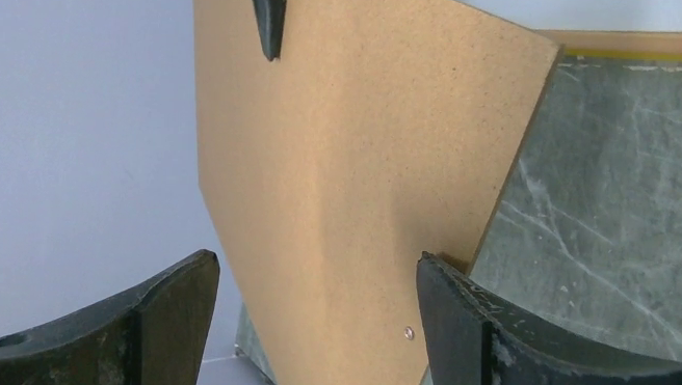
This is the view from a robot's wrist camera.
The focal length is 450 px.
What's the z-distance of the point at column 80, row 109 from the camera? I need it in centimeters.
Approx. 55.6 centimeters

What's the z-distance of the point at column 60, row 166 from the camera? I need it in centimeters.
Approx. 55.7 centimeters

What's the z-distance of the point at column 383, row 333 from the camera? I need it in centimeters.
Approx. 18.2 centimeters

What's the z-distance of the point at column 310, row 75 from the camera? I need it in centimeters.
Approx. 21.1 centimeters

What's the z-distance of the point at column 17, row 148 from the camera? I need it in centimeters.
Approx. 52.3 centimeters

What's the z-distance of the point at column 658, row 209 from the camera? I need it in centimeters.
Approx. 34.5 centimeters

